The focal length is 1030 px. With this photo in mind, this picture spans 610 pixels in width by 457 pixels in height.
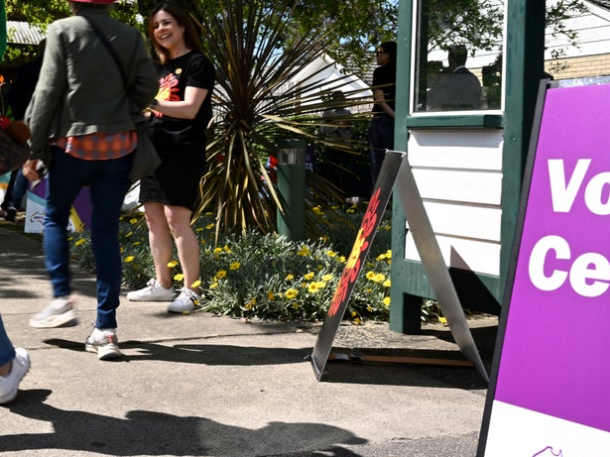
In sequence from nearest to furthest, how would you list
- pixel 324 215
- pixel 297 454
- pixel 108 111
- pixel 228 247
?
1. pixel 297 454
2. pixel 108 111
3. pixel 228 247
4. pixel 324 215

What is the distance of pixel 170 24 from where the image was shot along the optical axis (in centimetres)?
561

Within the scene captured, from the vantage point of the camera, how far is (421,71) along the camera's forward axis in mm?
5401

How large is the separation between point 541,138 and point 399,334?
2632mm

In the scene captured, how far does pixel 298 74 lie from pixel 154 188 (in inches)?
123

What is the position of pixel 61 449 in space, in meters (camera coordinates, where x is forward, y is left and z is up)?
(3.37, 0.80, -0.72)

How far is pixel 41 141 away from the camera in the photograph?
4.50 m

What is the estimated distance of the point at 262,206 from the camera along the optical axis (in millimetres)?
7803

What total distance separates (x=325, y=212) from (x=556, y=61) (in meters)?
3.04

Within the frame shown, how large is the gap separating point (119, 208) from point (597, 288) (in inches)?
97.9

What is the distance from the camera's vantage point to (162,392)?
13.6 ft

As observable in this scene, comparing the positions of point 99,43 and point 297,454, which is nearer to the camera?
point 297,454

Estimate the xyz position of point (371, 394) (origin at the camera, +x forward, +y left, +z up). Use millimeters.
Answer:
(4289, -265, -670)

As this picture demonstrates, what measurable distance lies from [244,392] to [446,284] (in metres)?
0.99

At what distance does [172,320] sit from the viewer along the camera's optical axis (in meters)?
5.62

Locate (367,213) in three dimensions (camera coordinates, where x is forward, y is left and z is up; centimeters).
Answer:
(465, -28, 7)

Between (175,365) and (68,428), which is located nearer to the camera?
(68,428)

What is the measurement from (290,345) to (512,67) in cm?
170

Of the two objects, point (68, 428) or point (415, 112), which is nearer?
point (68, 428)

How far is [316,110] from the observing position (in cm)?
825

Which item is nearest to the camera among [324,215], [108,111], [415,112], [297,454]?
[297,454]

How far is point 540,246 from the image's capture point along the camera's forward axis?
2.88m

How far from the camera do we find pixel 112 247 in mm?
4607
